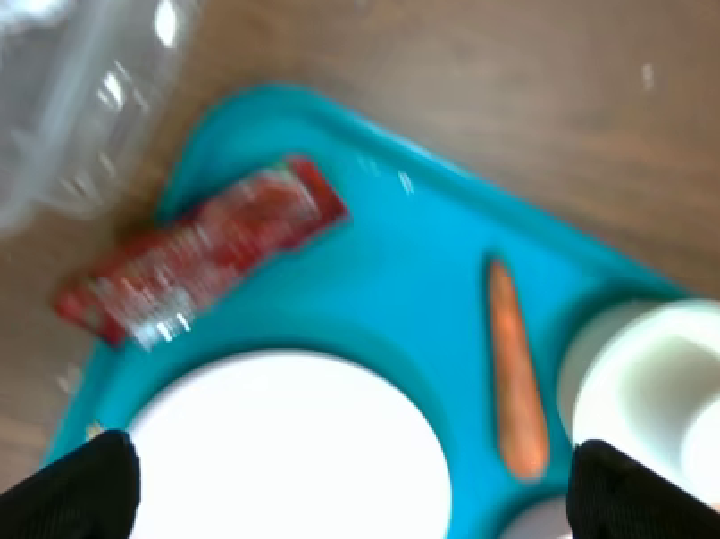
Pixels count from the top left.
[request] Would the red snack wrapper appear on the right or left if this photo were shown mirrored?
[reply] right
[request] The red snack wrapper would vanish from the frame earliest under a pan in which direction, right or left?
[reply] right
